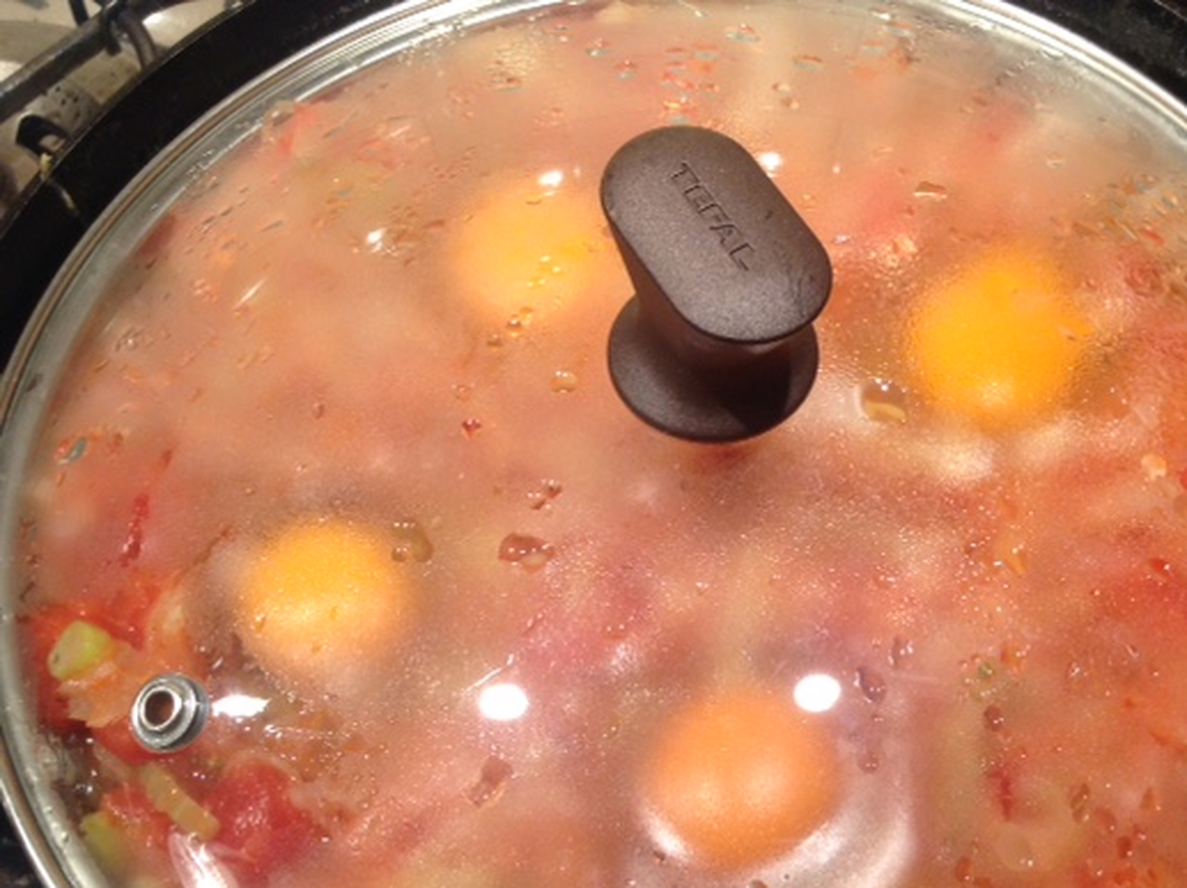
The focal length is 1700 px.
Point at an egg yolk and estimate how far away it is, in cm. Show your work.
Location: (742, 779)
Endpoints: (646, 792), (836, 765)
Apparent size = √((836 - 646)² + (792 - 765)²) = 192 px
True size ≈ 3.9 cm
Distance = focal length × true size / apparent size = 1700 × 3.9 / 192 = 34.5 cm
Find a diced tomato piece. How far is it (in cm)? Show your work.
Location: (258, 820)
Endpoints: (239, 760), (274, 870)
Apparent size = √((274 - 239)² + (870 - 760)²) = 115 px
True size ≈ 2.3 cm
Distance = focal length × true size / apparent size = 1700 × 2.3 / 115 = 34.0 cm
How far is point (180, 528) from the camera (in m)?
0.360
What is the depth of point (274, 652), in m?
0.349
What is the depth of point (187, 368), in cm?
37.2
